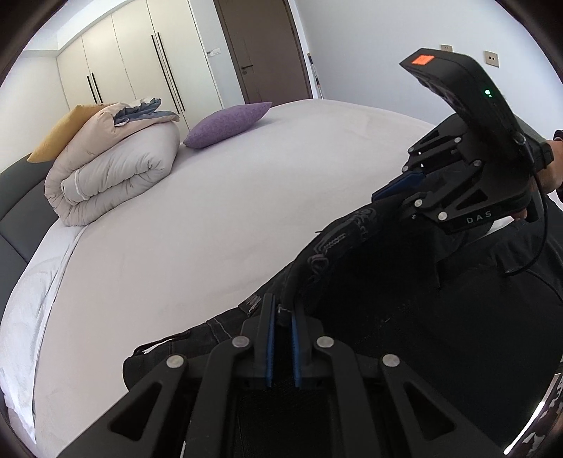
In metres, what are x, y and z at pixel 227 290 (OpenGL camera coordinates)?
(-0.068, -0.058, -0.262)

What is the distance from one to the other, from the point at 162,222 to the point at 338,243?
1.471 ft

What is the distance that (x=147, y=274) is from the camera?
1.078ft

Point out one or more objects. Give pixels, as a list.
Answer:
- door [260, 49]

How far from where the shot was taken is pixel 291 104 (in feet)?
3.680

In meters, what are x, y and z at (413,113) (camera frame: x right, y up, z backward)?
(1.021, 1.011, -1.236)

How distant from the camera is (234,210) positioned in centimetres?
39.1

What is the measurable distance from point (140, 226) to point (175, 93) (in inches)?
73.42

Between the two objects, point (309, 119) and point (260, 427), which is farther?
point (309, 119)

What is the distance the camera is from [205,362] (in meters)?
0.069

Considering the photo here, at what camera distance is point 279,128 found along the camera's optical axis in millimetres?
745

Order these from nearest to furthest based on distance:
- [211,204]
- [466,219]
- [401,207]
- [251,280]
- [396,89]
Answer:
[466,219], [401,207], [251,280], [211,204], [396,89]

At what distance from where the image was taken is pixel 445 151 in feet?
0.410

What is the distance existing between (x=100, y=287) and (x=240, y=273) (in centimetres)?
35.5

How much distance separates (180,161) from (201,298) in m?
0.759

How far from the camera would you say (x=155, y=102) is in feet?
2.750

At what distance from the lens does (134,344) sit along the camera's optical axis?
9.06 inches

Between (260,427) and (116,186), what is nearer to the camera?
(260,427)
